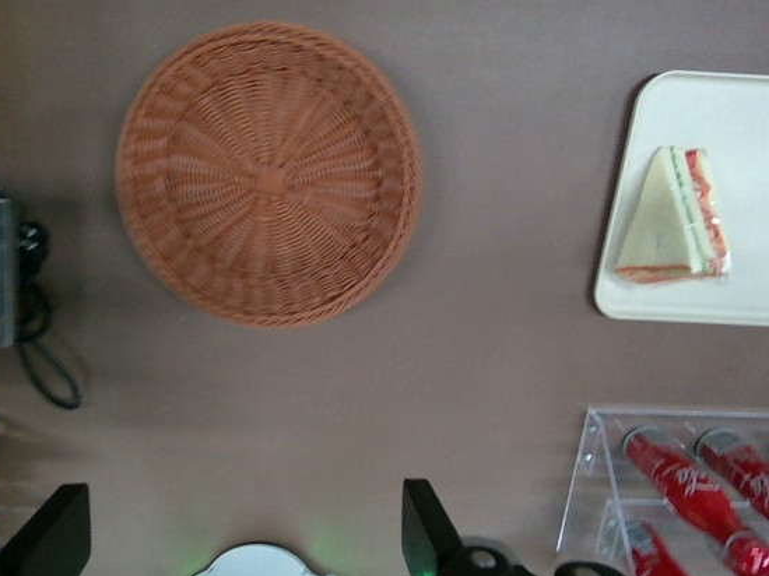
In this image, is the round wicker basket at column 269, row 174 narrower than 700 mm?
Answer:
Yes
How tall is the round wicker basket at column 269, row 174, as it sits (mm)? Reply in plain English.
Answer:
It stands 56 mm high.
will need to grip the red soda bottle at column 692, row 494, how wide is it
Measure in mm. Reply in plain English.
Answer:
Looks like 52 mm.
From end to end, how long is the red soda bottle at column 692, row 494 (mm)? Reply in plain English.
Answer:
It comes to about 155 mm.
